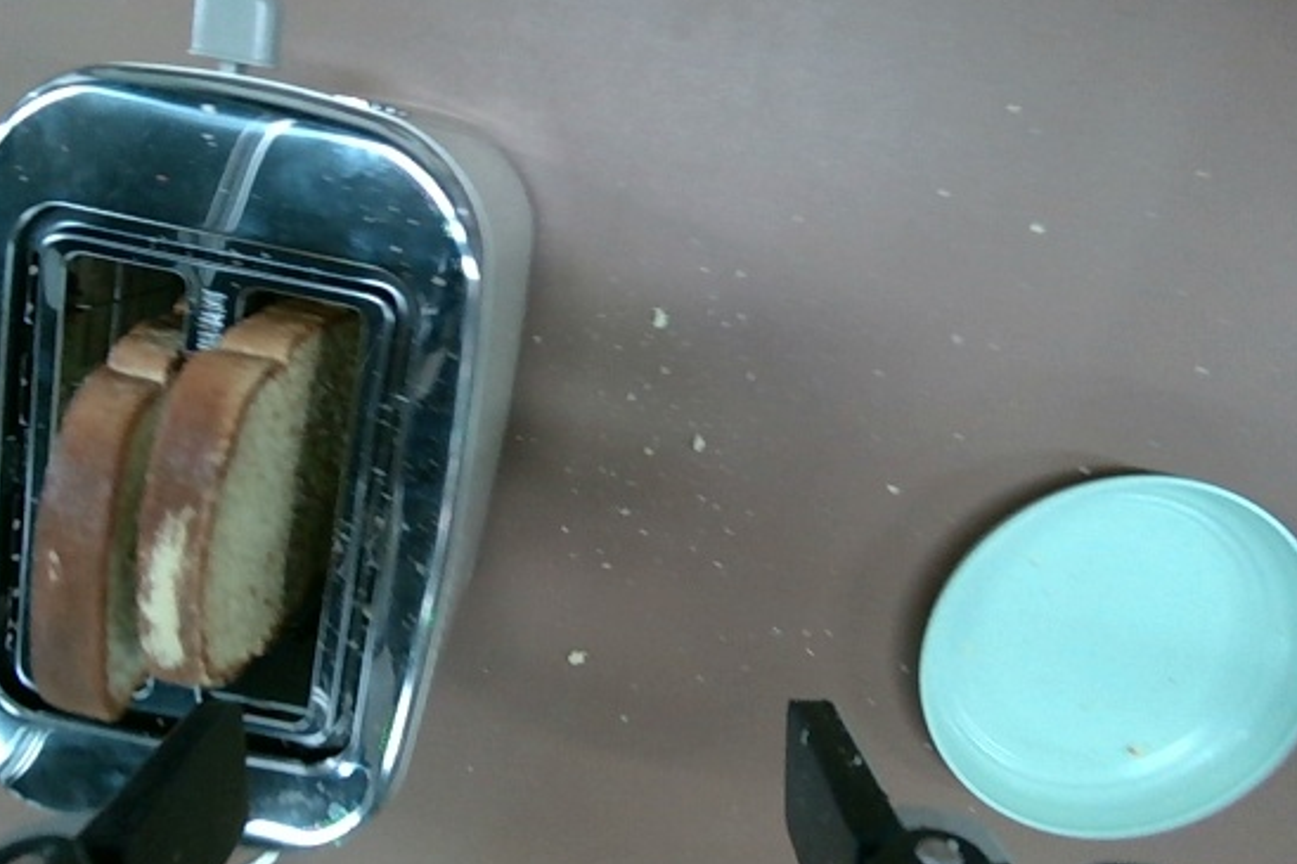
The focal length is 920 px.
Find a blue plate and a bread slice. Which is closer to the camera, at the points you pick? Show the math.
Blue plate: pixel (1123, 659), depth ~ 47.0 cm
Bread slice: pixel (86, 652), depth ~ 23.9 cm
Depths: 23.9 < 47.0
Closer: bread slice
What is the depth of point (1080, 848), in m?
0.503
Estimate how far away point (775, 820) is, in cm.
50.4
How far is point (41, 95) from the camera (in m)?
0.249
